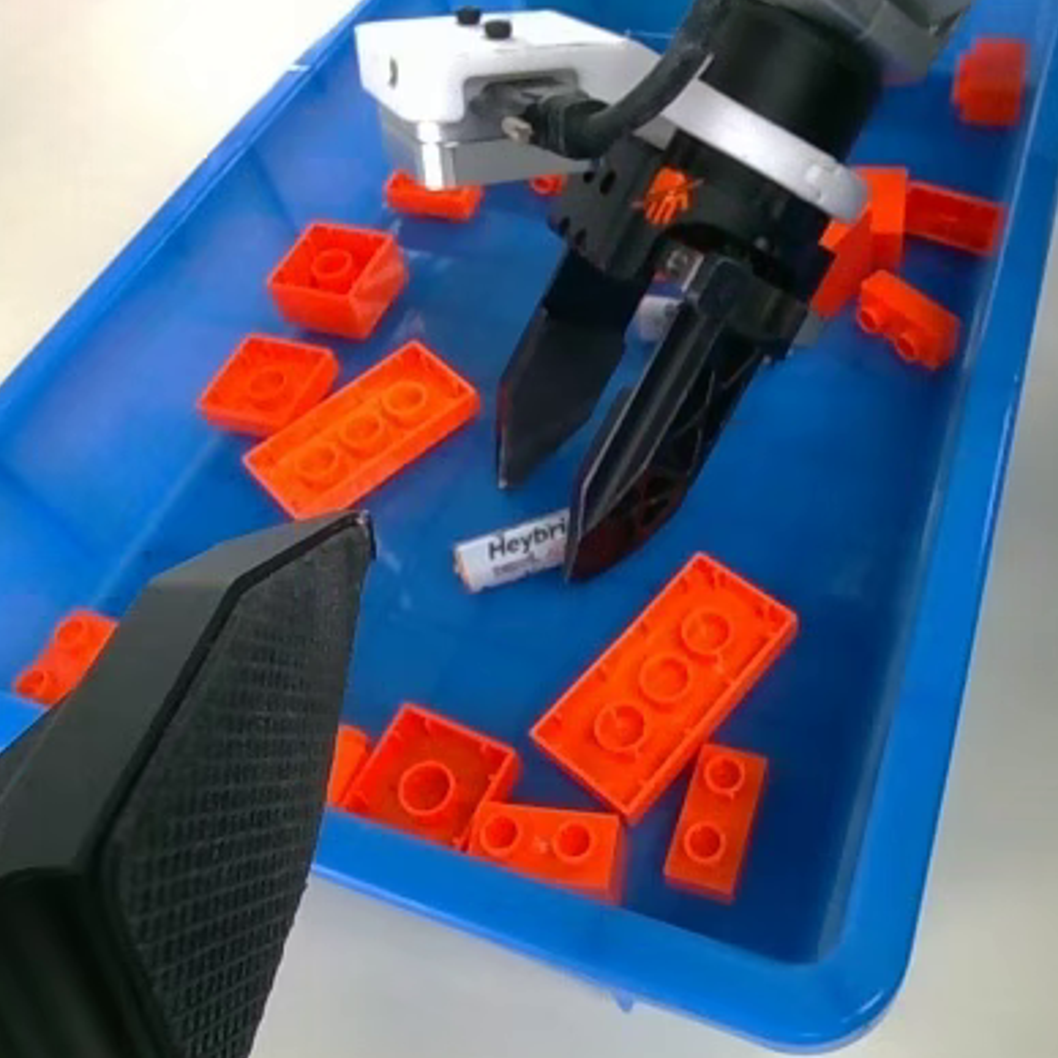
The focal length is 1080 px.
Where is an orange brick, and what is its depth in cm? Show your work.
Location: (633, 721)
Edge pixels: (579, 781), (751, 587)
Span in pixels = √((751 − 579)² + (781 − 587)²) = 259 px
True span ≈ 5.8 cm
Depth = focal length × true span ÷ span in pixels = 1080 × 5.8 ÷ 259 = 24.2 cm
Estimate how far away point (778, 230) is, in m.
0.228
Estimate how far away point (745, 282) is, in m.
0.227
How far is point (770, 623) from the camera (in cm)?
24.1
